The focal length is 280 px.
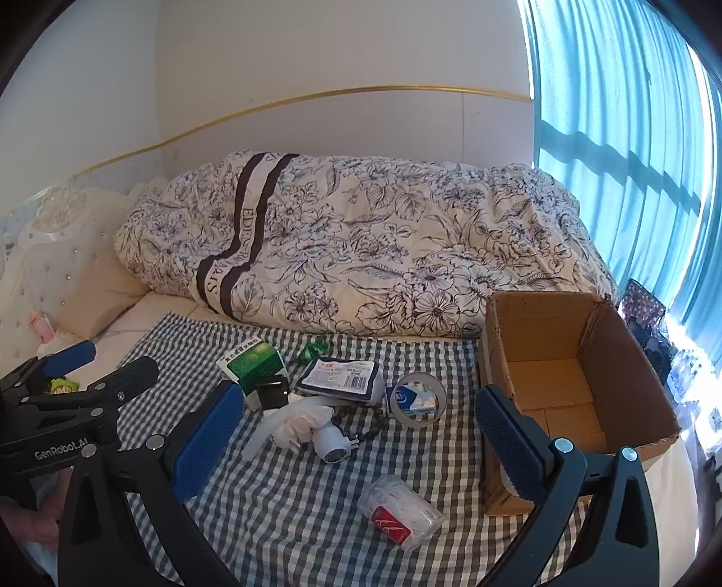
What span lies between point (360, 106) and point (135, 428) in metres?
1.338

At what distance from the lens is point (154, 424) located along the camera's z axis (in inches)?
15.02

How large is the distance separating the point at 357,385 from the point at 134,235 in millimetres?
918

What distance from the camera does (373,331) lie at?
0.543m

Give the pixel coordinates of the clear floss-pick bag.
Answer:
[402,510]

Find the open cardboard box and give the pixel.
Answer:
(632,361)

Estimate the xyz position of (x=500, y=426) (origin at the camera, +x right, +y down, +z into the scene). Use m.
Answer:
(0.051, 0.044, 0.085)

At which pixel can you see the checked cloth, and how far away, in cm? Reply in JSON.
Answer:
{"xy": [280, 506], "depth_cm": 28.0}

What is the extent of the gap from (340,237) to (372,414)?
0.473 meters

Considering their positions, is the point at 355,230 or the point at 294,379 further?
the point at 355,230

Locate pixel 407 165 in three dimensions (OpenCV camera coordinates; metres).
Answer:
(0.138, -0.409, 0.751)

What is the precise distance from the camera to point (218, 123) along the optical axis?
112.4 cm

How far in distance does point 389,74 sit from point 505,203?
81.5cm

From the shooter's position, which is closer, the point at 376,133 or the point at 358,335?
the point at 358,335

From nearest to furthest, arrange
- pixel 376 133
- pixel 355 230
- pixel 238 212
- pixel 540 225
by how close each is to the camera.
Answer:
pixel 540 225
pixel 355 230
pixel 238 212
pixel 376 133

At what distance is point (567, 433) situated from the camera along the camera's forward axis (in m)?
0.306

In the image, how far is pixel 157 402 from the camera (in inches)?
16.79

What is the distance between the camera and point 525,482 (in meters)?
0.062

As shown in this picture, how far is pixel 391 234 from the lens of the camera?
26.50 inches

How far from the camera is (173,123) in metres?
1.147
